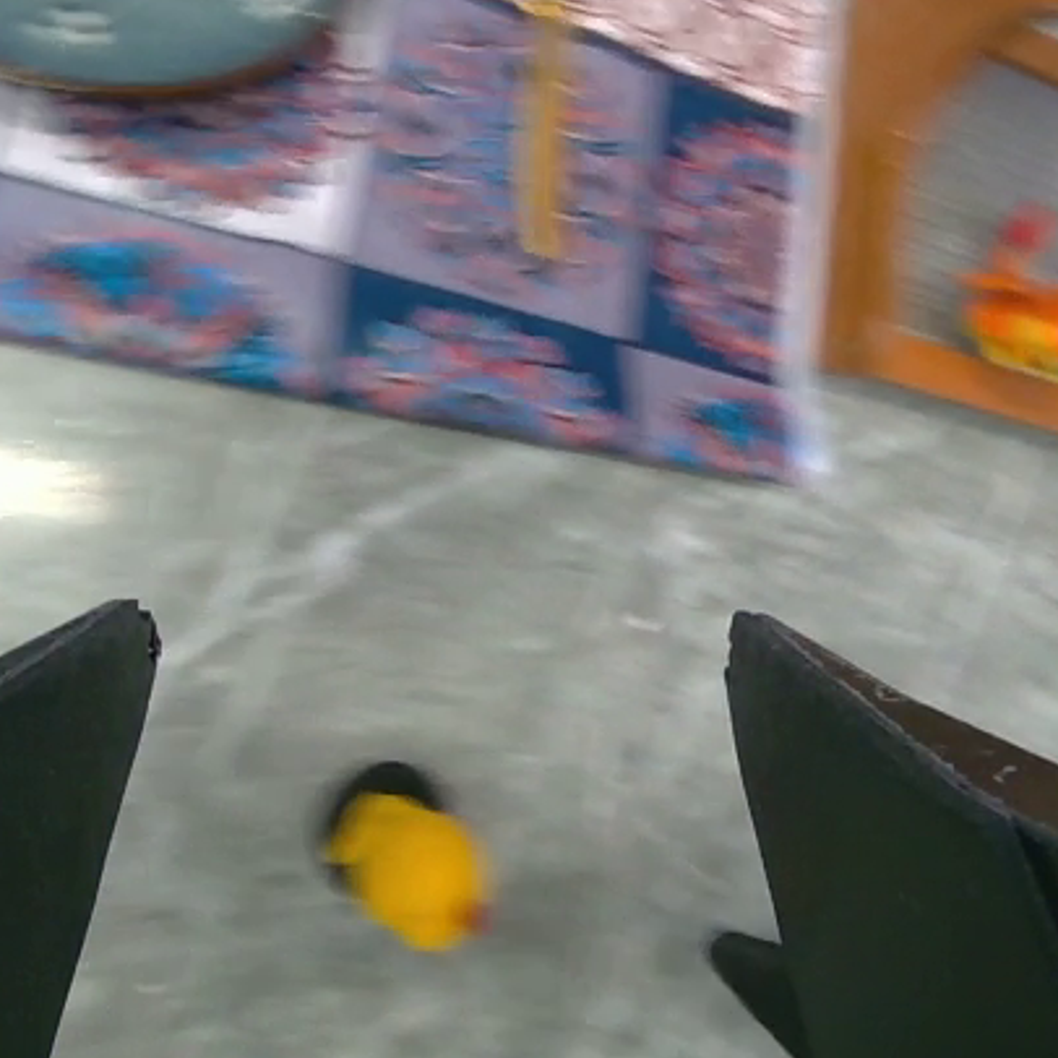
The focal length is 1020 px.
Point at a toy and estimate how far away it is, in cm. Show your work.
Location: (397, 853)
Edges: (354, 898), (460, 823)
Apparent size = sqrt((460 - 354)**2 + (898 - 823)**2) = 130 px
True size ~ 3.9 cm
Depth = focal length * true size / apparent size = 1020 * 3.9 / 130 = 30.6 cm
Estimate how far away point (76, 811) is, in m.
0.121
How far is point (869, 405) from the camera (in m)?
0.441
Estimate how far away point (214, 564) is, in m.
0.335
